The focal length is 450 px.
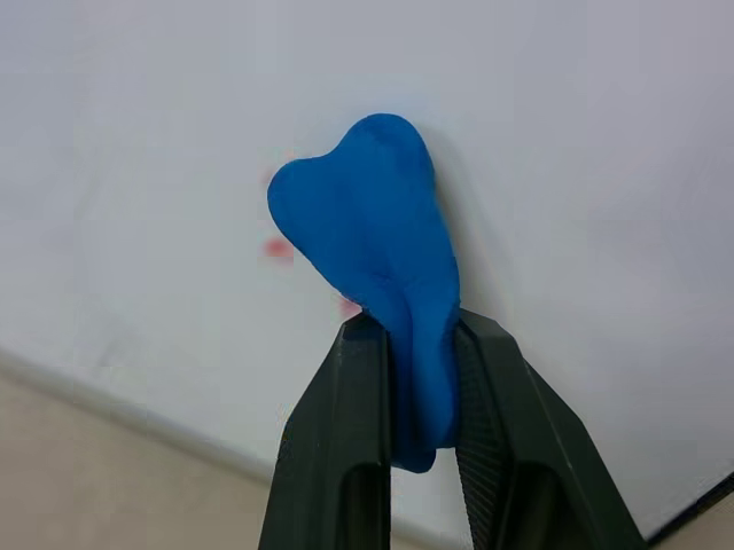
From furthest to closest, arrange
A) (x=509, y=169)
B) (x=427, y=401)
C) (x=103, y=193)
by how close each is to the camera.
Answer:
(x=103, y=193) > (x=509, y=169) > (x=427, y=401)

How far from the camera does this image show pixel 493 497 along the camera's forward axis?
65 millimetres

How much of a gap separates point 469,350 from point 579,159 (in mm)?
59

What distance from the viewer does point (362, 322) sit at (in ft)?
0.29

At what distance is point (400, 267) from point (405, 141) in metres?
0.03

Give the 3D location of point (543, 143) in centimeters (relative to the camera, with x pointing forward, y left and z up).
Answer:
(10.5, -4.2, 3.1)

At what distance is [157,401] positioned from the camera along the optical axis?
0.590 ft

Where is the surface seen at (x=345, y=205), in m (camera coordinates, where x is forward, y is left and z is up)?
(0.099, 0.003, 0.015)

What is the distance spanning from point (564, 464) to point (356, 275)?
51 mm

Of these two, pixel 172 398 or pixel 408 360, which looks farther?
pixel 172 398

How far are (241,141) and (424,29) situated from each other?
0.06m

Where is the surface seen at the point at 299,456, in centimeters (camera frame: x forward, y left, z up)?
(6.2, 0.8, -2.5)

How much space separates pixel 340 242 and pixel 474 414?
45 millimetres

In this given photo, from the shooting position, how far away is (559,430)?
2.52 inches

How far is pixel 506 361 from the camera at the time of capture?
0.235 ft

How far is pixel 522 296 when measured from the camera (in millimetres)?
120

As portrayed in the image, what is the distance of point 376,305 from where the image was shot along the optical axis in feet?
0.29

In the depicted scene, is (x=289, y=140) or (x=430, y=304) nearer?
(x=430, y=304)

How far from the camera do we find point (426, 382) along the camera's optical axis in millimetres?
81

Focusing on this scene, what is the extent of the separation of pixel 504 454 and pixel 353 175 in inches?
2.50

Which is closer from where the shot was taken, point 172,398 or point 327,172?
point 327,172

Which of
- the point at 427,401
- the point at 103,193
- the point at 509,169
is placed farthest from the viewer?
the point at 103,193

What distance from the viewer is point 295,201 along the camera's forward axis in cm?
10.0
